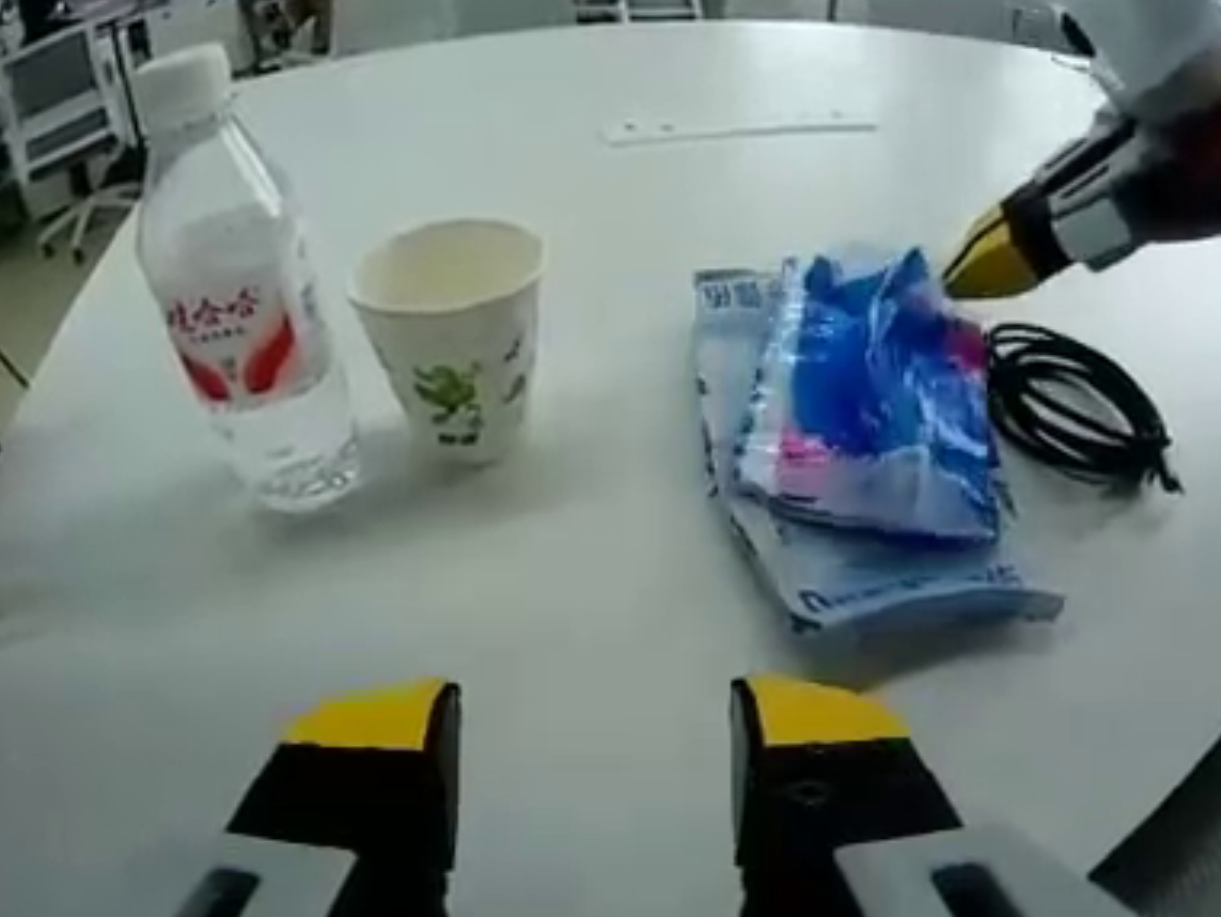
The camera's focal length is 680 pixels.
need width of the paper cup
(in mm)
59
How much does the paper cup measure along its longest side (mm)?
91
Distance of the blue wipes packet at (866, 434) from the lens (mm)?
244
